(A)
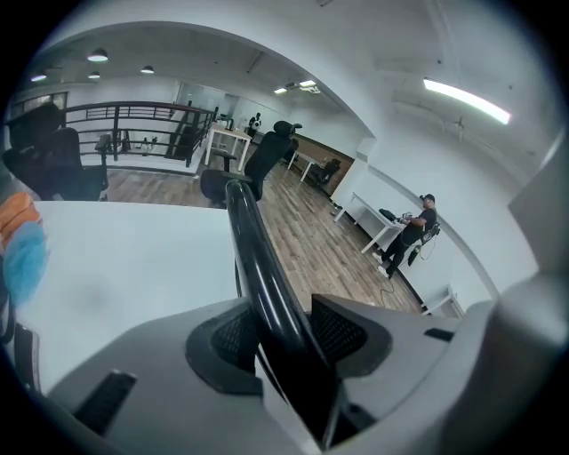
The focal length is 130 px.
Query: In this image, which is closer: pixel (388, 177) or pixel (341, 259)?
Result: Pixel (341, 259).
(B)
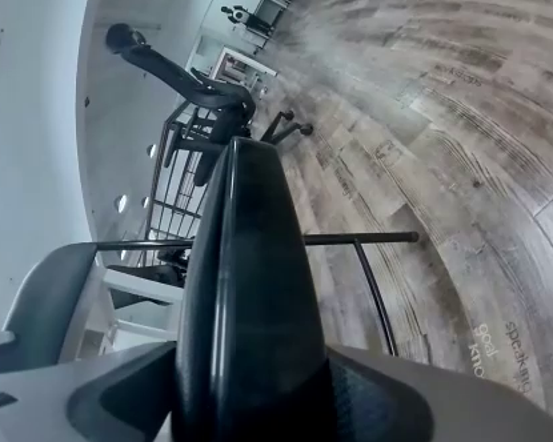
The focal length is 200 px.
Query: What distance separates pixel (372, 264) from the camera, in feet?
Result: 1.8 feet.
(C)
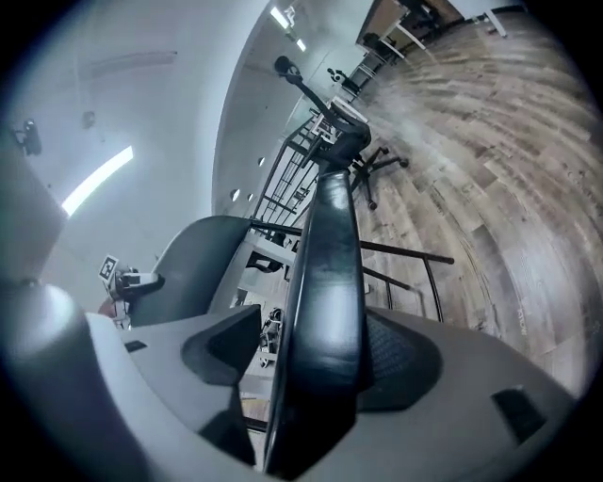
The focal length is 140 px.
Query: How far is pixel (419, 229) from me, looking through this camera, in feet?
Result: 2.1 feet.
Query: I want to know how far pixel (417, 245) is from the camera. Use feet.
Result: 2.0 feet.
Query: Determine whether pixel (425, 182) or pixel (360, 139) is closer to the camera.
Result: Pixel (425, 182).
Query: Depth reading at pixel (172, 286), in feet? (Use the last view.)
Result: 1.1 feet.
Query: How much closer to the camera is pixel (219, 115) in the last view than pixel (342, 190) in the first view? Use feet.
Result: 6.4 feet.
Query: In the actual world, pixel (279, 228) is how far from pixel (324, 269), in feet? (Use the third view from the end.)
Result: 2.6 feet.
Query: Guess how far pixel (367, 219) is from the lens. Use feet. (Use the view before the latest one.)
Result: 2.0 feet.
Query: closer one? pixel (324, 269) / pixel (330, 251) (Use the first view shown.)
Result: Pixel (324, 269).
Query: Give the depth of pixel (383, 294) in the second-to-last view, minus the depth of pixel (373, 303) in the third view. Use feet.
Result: -0.8 feet.
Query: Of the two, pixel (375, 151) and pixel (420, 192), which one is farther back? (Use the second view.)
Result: Pixel (375, 151).
